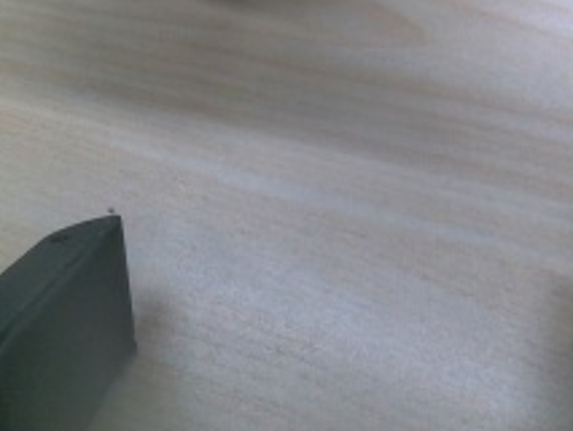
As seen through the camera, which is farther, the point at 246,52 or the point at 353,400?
the point at 246,52

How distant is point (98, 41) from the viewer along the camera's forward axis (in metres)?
0.149

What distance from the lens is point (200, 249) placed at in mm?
123

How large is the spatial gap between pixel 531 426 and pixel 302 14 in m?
0.111

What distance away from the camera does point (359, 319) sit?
116mm

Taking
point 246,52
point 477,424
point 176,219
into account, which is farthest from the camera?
point 246,52

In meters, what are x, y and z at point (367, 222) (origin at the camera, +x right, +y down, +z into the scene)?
(0.017, 0.001, 0.125)

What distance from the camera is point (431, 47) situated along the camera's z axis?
0.474ft

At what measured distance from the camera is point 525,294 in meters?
0.117

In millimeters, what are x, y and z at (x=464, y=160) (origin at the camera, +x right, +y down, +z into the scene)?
(40, -12, 130)

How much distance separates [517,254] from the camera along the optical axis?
121 mm

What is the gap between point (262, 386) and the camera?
11.0 cm

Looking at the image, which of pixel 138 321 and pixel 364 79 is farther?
pixel 364 79

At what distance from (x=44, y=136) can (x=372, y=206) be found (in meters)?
0.075

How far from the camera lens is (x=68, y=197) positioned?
0.416ft

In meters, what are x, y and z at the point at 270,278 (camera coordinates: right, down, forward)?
(-0.003, 0.013, 0.120)

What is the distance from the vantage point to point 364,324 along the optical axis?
0.115 meters

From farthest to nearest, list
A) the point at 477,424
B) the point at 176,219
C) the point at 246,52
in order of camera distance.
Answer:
1. the point at 246,52
2. the point at 176,219
3. the point at 477,424

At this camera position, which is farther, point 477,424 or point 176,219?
point 176,219

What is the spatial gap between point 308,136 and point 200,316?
47 millimetres

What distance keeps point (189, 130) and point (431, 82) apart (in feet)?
0.192

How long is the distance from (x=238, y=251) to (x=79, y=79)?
59mm

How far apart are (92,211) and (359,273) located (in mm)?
59
